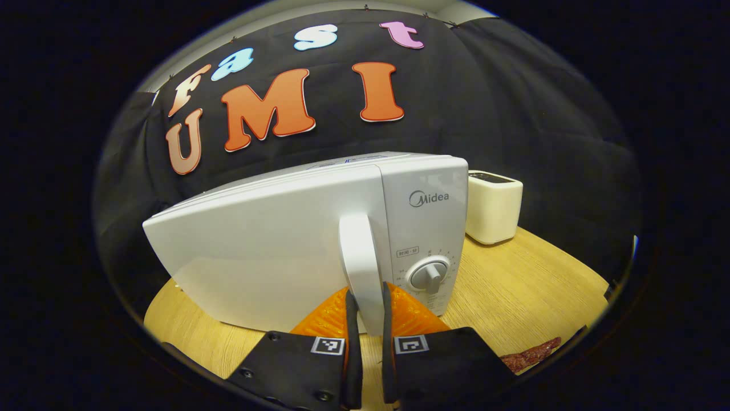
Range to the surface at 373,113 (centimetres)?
55.3
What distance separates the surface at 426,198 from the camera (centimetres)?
12.8
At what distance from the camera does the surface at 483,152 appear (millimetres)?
608
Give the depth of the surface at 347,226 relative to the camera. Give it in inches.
4.6
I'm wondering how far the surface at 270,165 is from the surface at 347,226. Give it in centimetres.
58.3
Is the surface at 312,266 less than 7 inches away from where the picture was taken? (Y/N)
Y
